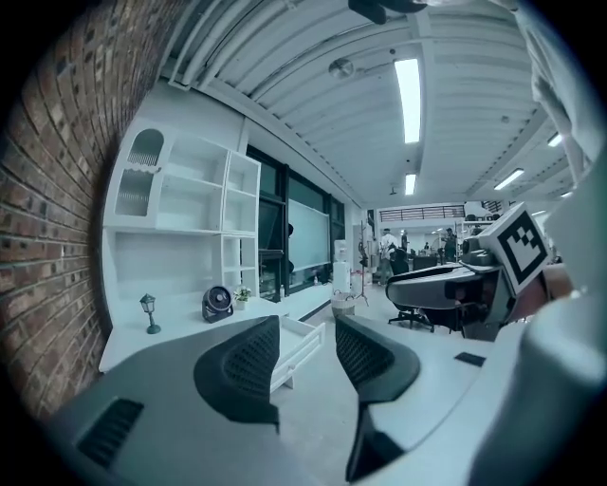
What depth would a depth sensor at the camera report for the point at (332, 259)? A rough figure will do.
12 ft
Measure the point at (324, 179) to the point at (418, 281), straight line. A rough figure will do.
10 ft
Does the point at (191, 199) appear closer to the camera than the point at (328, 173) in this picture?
yes
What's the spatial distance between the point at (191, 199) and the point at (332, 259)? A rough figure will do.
11 ft
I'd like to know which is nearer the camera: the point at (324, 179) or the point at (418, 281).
the point at (418, 281)
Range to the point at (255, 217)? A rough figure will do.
4 ft
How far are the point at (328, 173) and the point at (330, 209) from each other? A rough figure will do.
3 ft
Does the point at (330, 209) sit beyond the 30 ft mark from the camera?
no
